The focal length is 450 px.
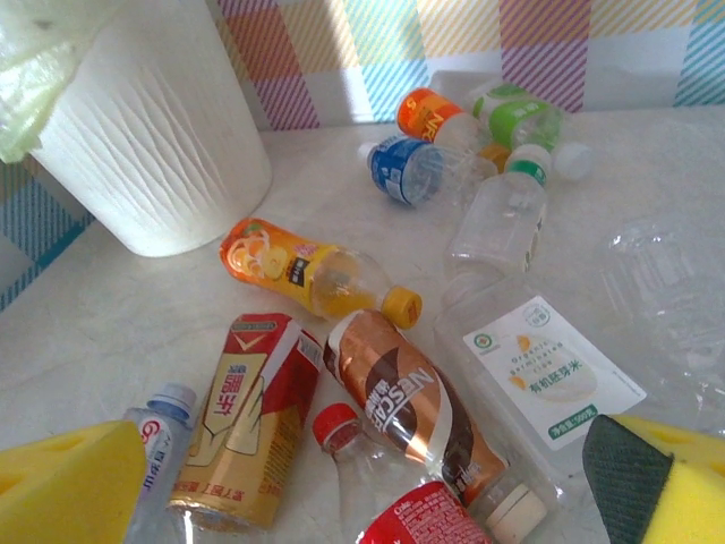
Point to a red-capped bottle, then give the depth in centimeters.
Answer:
(384, 510), 22.8 centimeters

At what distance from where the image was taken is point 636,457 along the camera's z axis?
0.253 feet

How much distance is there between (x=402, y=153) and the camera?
43.4 cm

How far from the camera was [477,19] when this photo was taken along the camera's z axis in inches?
18.95

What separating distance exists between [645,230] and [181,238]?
1.538 feet

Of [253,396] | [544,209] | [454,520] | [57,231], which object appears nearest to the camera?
[454,520]

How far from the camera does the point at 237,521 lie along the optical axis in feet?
0.844

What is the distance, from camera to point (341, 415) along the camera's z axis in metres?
0.283

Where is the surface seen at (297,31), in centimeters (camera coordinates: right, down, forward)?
(-7.6, -30.9, 56.4)

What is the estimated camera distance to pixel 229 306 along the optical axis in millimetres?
449

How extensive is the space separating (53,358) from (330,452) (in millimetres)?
361

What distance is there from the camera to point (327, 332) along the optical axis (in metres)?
0.389

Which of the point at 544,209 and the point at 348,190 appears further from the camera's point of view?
the point at 348,190

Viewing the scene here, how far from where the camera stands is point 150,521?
304 millimetres

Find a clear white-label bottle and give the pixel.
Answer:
(545, 374)

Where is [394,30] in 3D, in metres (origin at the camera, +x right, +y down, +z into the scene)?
(0.044, -0.287, 0.522)

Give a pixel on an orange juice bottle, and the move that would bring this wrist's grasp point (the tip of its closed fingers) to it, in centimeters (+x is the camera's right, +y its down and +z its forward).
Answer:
(295,268), offset (-5.3, -4.0, 27.9)

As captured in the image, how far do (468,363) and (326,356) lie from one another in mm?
99

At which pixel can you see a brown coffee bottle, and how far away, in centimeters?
(414,409), 26.3 centimeters

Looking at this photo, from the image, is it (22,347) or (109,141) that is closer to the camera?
(109,141)

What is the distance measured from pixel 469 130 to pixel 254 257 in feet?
0.835
